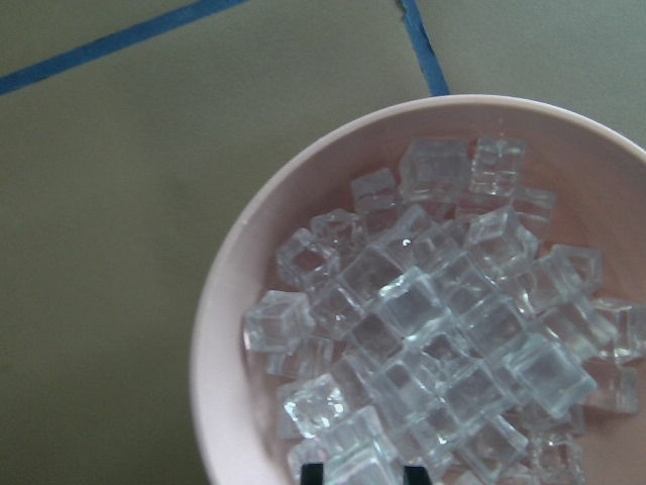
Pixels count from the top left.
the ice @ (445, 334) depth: 195 mm.
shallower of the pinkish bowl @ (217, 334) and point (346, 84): The pinkish bowl @ (217, 334).
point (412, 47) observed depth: 267 mm.
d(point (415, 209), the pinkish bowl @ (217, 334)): 99 mm.
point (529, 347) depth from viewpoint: 188 mm.
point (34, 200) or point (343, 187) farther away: Point (34, 200).
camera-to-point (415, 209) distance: 205 mm.
